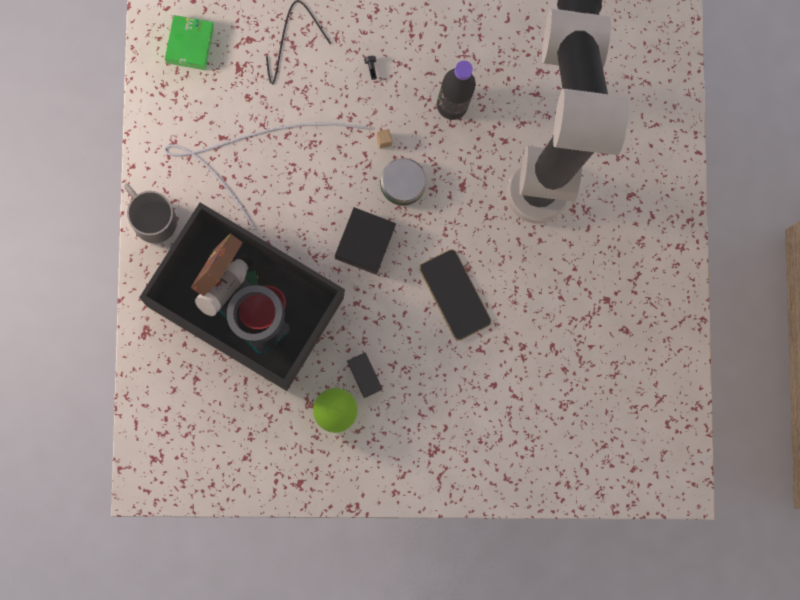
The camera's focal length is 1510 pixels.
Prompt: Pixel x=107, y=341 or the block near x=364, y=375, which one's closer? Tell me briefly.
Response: The block near x=364, y=375, it seems.

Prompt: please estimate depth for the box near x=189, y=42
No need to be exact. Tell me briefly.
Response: Close to 2.8m.

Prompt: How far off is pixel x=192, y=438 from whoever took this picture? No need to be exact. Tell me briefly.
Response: Maybe 2.7m.

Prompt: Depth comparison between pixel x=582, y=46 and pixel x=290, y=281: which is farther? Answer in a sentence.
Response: I'd go with pixel x=290, y=281.

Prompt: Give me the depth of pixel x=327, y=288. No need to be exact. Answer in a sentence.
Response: I'd estimate 2.7m.

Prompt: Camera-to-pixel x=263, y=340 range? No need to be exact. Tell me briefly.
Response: Close to 2.6m.

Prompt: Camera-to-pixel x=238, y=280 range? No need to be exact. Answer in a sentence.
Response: It's 2.7m away.

